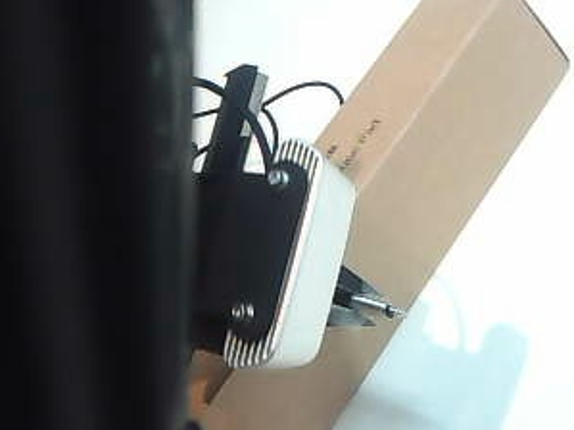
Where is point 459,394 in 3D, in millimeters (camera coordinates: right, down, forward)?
(77, 80, 414)

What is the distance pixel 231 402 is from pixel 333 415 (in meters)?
0.059

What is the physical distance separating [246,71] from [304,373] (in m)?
0.154

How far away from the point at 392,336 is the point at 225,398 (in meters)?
0.098

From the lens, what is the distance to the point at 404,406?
0.430m

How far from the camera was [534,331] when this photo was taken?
0.411 m

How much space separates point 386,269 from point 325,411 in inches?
3.02

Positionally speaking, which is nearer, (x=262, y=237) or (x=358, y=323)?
(x=262, y=237)

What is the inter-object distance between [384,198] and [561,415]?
0.430ft

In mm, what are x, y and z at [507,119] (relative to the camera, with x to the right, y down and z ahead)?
(121, -53, 490)

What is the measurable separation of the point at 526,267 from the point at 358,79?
10.60 inches

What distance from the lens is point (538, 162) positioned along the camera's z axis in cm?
48.0

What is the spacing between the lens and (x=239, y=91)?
1.220 ft

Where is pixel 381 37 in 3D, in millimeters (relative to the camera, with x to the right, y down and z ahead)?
(74, -140, 684)

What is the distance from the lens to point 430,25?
1.654ft

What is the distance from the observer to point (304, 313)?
0.278 meters

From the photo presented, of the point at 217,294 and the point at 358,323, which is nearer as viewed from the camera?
the point at 217,294

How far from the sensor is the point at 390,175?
0.451m

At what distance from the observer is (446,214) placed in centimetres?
47.4

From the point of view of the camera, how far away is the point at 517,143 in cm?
49.6
